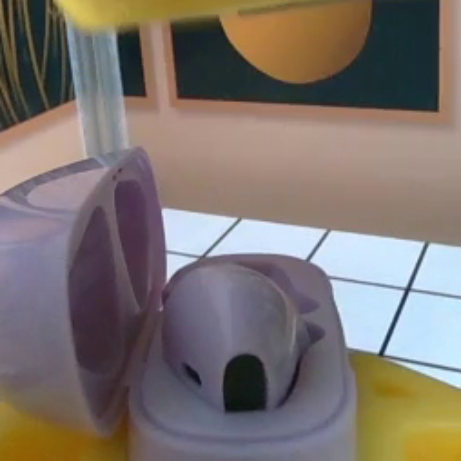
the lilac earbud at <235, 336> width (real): 1.3 centimeters
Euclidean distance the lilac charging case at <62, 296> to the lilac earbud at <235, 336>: 1.5 centimeters
